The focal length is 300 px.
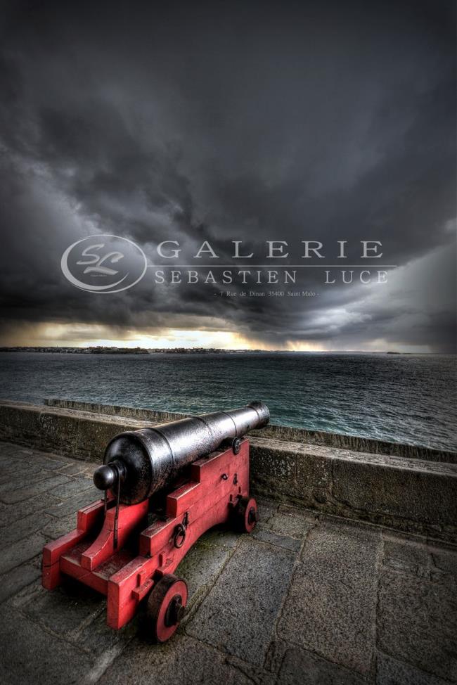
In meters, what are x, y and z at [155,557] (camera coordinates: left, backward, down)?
(0.47, -1.94, 1.37)

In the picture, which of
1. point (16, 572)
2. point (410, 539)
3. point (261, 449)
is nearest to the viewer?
point (16, 572)

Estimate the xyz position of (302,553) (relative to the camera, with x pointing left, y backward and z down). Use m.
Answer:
(-0.62, -2.54, 1.77)

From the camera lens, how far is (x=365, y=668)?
5.33 ft

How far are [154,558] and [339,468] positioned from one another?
202 cm

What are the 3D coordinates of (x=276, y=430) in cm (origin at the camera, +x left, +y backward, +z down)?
(-71, -446, 130)

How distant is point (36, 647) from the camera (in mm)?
1695

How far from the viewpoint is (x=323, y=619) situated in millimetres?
1915

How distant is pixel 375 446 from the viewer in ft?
12.3

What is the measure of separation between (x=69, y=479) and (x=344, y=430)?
80.5 feet

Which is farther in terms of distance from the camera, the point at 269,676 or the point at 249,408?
the point at 249,408

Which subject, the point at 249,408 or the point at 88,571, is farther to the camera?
the point at 249,408

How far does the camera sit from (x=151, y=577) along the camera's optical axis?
6.32ft

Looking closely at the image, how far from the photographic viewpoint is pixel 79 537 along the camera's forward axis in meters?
2.09

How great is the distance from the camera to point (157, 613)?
1.70 metres

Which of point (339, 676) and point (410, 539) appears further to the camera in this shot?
point (410, 539)

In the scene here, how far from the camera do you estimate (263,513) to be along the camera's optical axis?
318cm

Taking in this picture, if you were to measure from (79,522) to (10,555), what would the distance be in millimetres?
942

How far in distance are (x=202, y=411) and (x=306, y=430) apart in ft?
91.8

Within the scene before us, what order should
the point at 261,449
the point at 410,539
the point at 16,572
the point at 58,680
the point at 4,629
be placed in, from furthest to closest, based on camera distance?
the point at 261,449 > the point at 410,539 > the point at 16,572 > the point at 4,629 > the point at 58,680

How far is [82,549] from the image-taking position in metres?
2.05

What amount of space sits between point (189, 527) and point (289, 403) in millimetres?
35858

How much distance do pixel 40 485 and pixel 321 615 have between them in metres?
3.47
